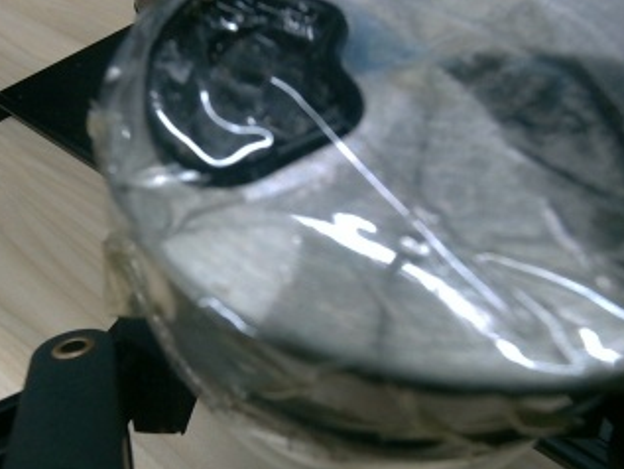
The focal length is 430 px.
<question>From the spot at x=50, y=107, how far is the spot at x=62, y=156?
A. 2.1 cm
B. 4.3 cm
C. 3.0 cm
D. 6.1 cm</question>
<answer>B</answer>
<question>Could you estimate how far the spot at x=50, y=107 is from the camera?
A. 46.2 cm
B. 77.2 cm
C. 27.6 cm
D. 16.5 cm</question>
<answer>C</answer>
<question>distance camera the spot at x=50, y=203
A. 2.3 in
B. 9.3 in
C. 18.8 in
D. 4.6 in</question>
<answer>B</answer>
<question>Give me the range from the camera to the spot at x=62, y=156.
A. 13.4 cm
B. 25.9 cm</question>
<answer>B</answer>
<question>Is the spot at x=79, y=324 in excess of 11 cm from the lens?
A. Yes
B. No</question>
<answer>A</answer>
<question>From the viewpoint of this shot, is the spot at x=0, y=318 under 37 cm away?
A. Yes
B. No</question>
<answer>A</answer>
